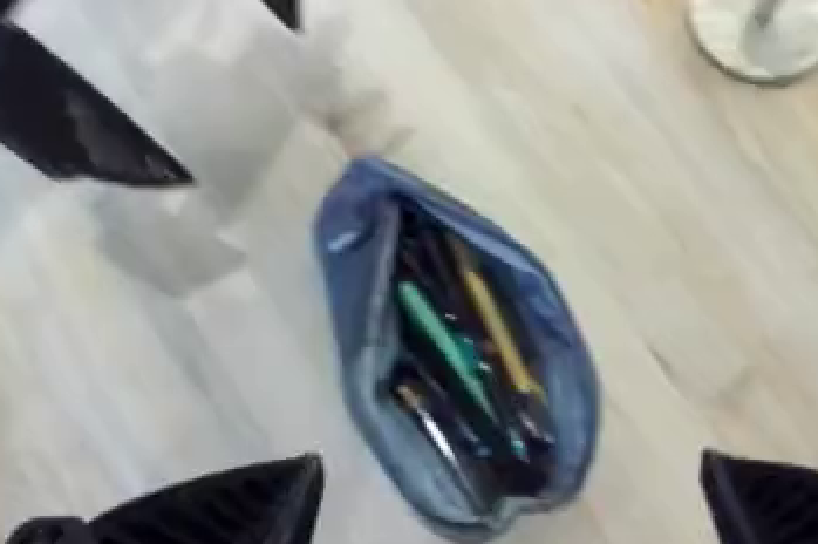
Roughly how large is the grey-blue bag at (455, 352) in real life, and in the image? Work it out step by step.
Real span ≈ 21.8 cm
Edges: (359, 160), (534, 510)
Apparent span = √((534 - 359)² + (510 - 160)²) = 391 px
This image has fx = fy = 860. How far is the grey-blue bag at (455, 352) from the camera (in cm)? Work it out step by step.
Depth = focal length × real span / apparent span = 860 × 21.8 / 391 = 47.9 cm
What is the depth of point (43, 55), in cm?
35.9
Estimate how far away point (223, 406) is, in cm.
50.9
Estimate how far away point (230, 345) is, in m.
0.517
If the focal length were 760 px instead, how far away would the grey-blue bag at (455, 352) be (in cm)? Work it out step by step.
Depth = focal length × real span / apparent span = 760 × 21.8 / 391 = 42.4 cm
